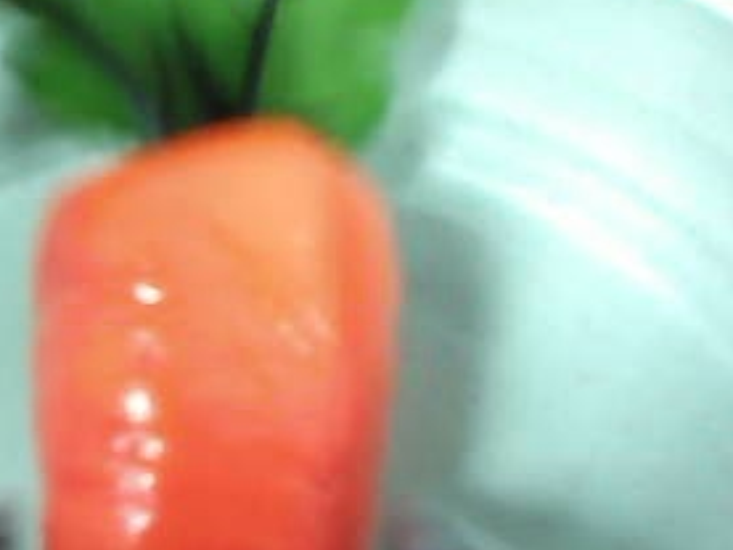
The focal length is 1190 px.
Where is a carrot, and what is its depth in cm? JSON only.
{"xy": [220, 271], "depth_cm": 11.4}
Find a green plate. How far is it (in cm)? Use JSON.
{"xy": [721, 382], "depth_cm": 14.5}
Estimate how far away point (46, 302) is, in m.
0.118
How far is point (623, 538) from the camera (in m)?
0.140
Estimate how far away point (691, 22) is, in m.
0.135
